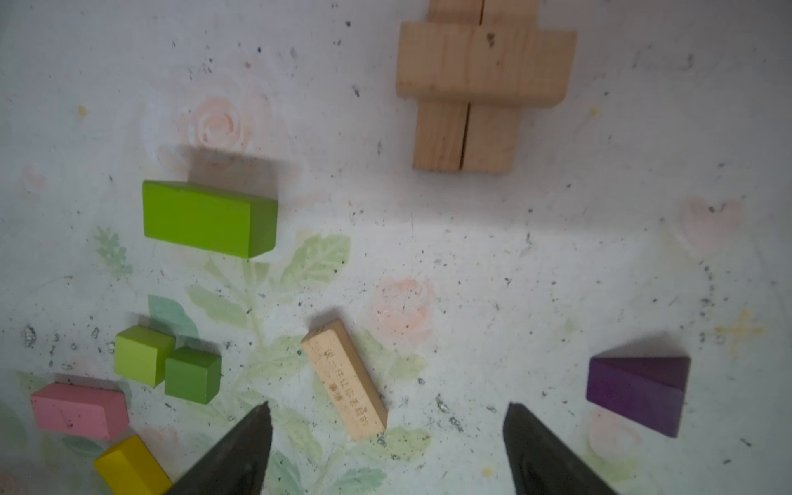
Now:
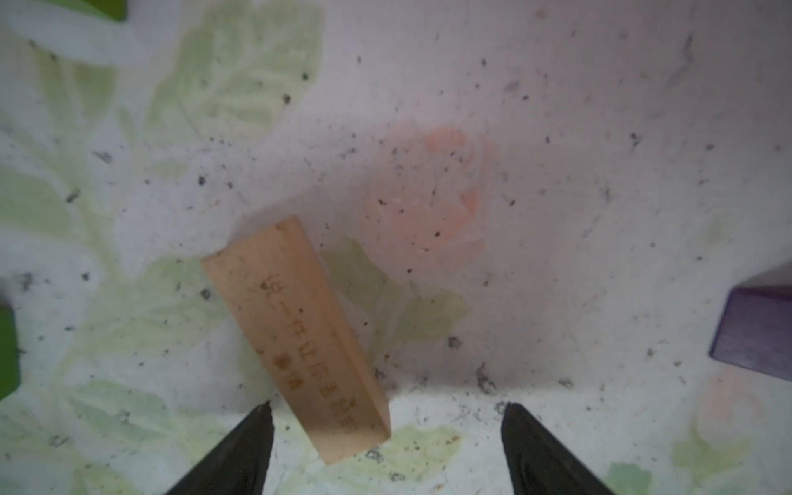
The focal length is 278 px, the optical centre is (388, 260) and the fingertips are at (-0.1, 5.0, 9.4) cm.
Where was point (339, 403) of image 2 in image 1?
[359, 409]
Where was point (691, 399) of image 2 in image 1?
[581, 426]
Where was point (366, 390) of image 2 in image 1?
[372, 404]
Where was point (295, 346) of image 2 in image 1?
[338, 381]
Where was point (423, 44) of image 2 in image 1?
[394, 246]
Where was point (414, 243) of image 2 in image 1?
[395, 330]
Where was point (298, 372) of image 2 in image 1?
[340, 392]
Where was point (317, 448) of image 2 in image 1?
[350, 434]
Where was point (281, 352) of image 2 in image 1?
[332, 383]
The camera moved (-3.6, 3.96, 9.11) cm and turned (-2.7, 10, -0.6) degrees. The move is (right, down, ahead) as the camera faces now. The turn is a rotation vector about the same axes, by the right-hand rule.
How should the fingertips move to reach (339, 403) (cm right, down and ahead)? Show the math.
Same point in image 1: (359, 409)
Lens distortion: small
Without the rotation = (359, 409) rotated by (2.7, -10, 0.6) degrees = (308, 397)
Parallax in x = 308 − 339 = -31 px
Pixels from centre = 308 − 388 = -80 px
Depth = (focal length × move right − pixels from centre × move ahead) / parallax = (278 × (-3.6) − (-80) × 9.11) / (-31) = (-1000.8 − (-728.8)) / (-31) = -272 / (-31) = 8.8 cm
Right of the camera ≈ -1.5 cm
Down from the camera ≈ 4.2 cm
From the fingertips = (right, down, depth) − fingertips = (-1.5, 4.2, 8.8) − (-0.1, 5.0, 9.4) = (-1.4, -0.8, -0.6) cm
Between the fingers? maybe
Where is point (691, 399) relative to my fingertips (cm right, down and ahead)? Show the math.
Same point in image 1: (581, 426)
Lens distortion: small
Without the rotation = (581, 426) rotated by (2.7, -10, 0.6) degrees = (511, 396)
Parallax in x = 511 − 691 = -180 px
Pixels from centre = 511 − 388 = 123 px
Depth = (focal length × move right − pixels from centre × move ahead) / parallax = (278 × (-3.6) − 123 × 9.11) / (-180) = (-1000.8 − 1120.53) / (-180) = -2121.33 / (-180) = 11.8 cm
Right of the camera ≈ 12.9 cm
Down from the camera ≈ 5.5 cm
From the fingertips = (right, down, depth) − fingertips = (12.9, 5.5, 11.8) − (-0.1, 5.0, 9.4) = (13.0, 0.5, 2.4) cm
Between the fingers? no
